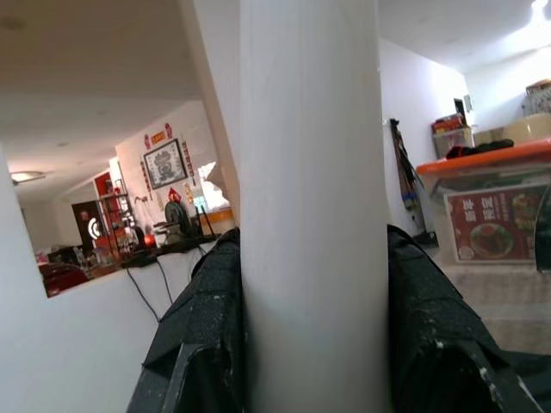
Input: I'd like to know how much farther point (x=461, y=275) is than point (x=340, y=116) from where the camera is. Report lengths in cm. Round it. Answer in a sentence.
Output: The additional distance from the camera to point (x=461, y=275), beyond point (x=340, y=116), is 82 cm.
Input: At what distance from the camera does point (x=290, y=56) appear, in cm? Round it. Answer in a sentence.
Output: Measured from the camera, point (x=290, y=56) is 7 cm away.
Input: What depth does the camera see point (x=346, y=334) at, in cm? Round it. Answer in a sentence.
Output: Point (x=346, y=334) appears at a camera distance of 7 cm.
Input: Give me the range from the camera to point (x=247, y=260). Report lengths in cm. Round it. Answer in a sentence.
Output: The distance from the camera to point (x=247, y=260) is 7 cm.
